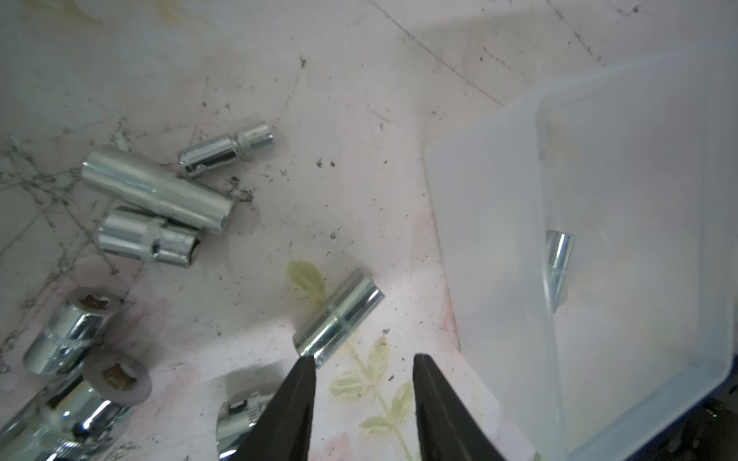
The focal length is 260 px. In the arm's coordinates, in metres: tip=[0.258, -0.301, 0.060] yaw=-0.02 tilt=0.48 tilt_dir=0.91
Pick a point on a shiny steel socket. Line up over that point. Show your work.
Shiny steel socket: pixel (357, 296)
Going straight down, the gripper lands at: (344, 330)
Offset right in the picture ≈ 0.008 m
Offset up in the picture ≈ 0.014 m
Picture right, in the arm's axes = (cos(yaw), sin(yaw)) = (cos(-0.02), sin(-0.02)) = (1.000, -0.020)
Picture up, in the arm's axes = (-sin(yaw), cos(yaw)) = (0.020, 1.000)
Move = offset right × picture right + offset up × picture up = 0.008 × (1.000, -0.020) + 0.014 × (0.020, 1.000) = (0.008, 0.014) m
Goal = tip + move = (0.258, -0.301) + (0.008, 0.014) = (0.266, -0.287) m
Distance to move = √(0.008² + 0.014²) = 0.016 m
Lined up before the move (within 0.02 m)? 0.016 < 0.02, so yes
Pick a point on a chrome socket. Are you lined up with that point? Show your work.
Chrome socket: pixel (219, 151)
Going straight down, the gripper lands at: (344, 330)
Offset right in the picture ≈ -0.051 m
Offset up in the picture ≈ 0.077 m
Picture right, in the arm's axes = (cos(yaw), sin(yaw)) = (cos(-0.02), sin(-0.02)) = (1.000, -0.020)
Picture up, in the arm's axes = (-sin(yaw), cos(yaw)) = (0.020, 1.000)
Move = offset right × picture right + offset up × picture up = -0.051 × (1.000, -0.020) + 0.077 × (0.020, 1.000) = (-0.049, 0.078) m
Goal = tip + move = (0.258, -0.301) + (-0.049, 0.078) = (0.209, -0.223) m
Distance to move = √((-0.049)² + 0.078²) = 0.092 m
Lined up (within 0.02 m)? 0.092 ≥ 0.02, so no
